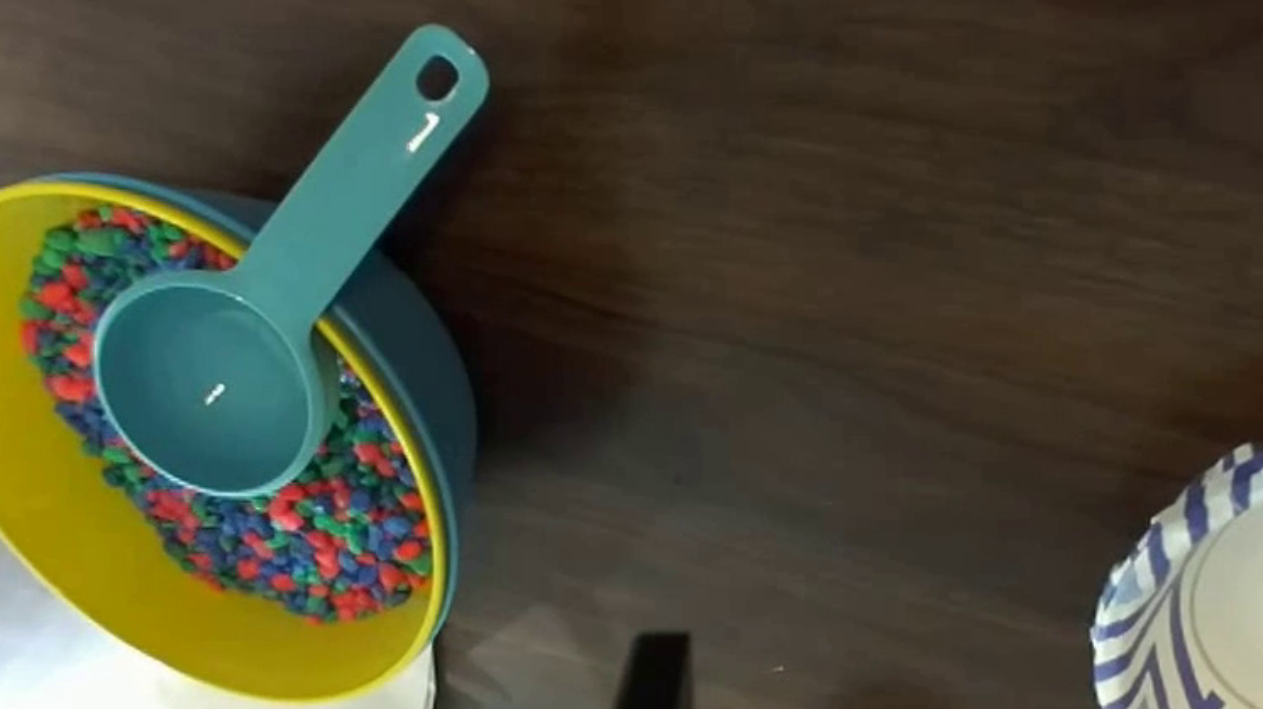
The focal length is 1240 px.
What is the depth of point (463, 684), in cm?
49.0
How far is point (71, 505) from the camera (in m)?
0.411
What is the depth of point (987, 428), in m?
0.359
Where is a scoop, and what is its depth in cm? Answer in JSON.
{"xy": [215, 368], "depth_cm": 33.3}
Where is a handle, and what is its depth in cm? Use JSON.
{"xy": [395, 136], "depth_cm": 29.8}
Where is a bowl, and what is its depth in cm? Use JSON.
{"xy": [229, 638], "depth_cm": 42.0}
